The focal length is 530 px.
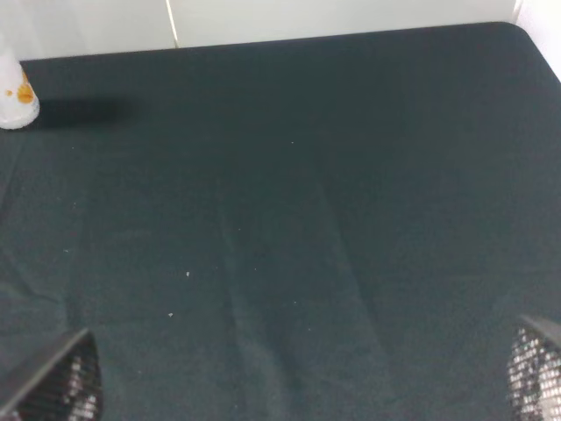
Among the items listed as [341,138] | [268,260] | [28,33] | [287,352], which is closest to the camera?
[287,352]

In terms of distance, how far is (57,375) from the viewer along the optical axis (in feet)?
0.31

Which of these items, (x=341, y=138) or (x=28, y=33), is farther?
(x=28, y=33)

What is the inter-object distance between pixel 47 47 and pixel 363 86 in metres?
0.35

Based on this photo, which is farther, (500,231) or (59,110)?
(59,110)

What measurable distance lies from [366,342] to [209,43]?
40.3 centimetres

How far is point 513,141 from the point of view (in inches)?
19.86

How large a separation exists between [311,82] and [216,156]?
14.5 centimetres

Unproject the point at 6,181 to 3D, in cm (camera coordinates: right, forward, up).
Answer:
(-24.5, 47.9, 2.7)

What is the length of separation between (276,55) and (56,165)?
264 millimetres

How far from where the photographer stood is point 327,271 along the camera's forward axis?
0.41m

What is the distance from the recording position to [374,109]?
539 millimetres

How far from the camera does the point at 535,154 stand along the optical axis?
49.3 centimetres

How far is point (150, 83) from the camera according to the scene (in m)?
0.57

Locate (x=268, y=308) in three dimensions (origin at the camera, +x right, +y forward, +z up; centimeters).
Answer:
(-1.0, 39.0, -7.1)

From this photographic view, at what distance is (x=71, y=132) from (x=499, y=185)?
400mm

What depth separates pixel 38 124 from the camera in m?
0.53

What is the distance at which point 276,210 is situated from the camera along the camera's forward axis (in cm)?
45.3

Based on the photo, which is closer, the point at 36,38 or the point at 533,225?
the point at 533,225

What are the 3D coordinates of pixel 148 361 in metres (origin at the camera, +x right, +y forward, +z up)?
(-0.091, 0.365, -0.102)

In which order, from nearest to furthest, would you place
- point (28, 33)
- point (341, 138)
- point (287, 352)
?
point (287, 352), point (341, 138), point (28, 33)

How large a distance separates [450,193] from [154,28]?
1.212ft

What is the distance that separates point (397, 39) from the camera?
621 mm
